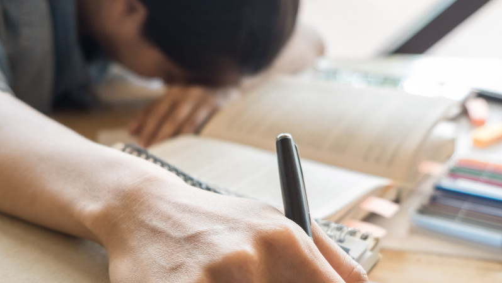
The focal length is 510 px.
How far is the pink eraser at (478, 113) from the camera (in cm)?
77.1
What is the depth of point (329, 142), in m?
0.581
